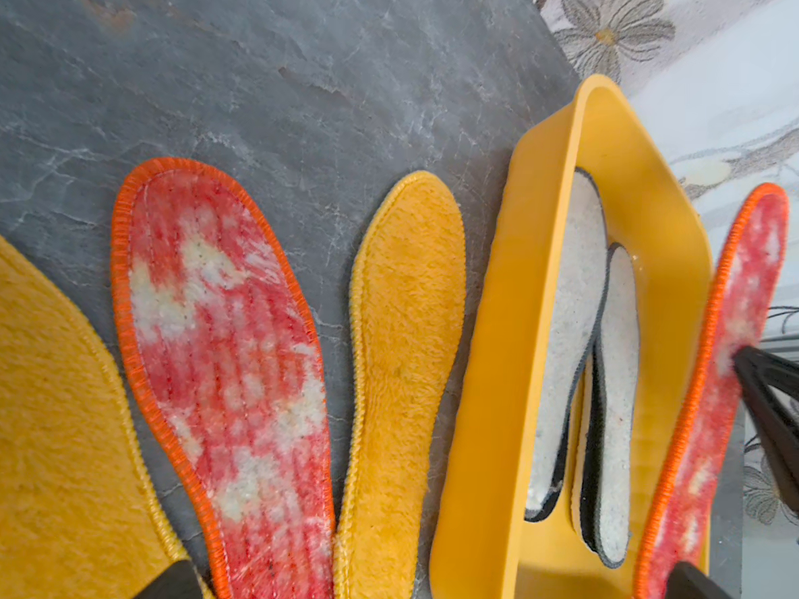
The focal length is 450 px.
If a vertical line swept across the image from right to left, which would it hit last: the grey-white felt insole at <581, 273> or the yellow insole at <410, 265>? the yellow insole
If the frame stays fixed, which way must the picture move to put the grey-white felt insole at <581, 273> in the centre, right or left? left
